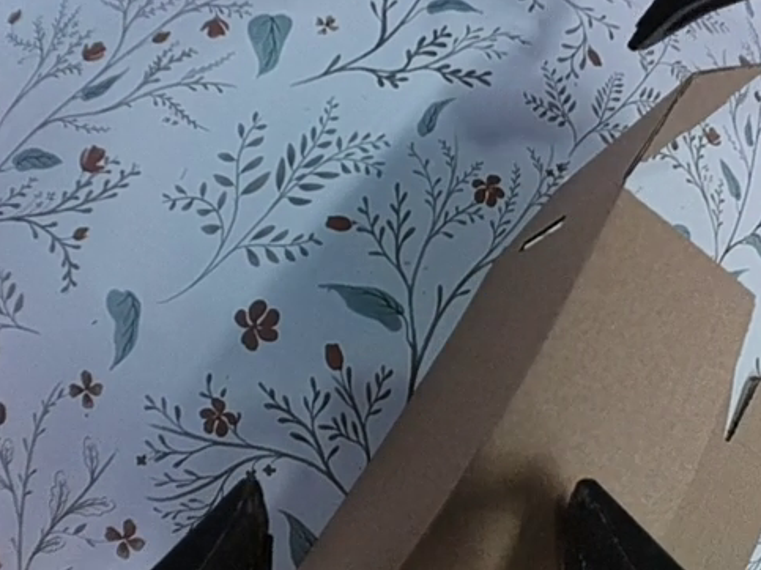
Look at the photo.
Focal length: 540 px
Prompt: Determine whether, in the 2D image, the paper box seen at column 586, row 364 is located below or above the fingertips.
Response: Above.

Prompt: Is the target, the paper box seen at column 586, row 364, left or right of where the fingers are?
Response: Right.

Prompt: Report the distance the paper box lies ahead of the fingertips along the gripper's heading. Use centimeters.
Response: 2.3 cm.

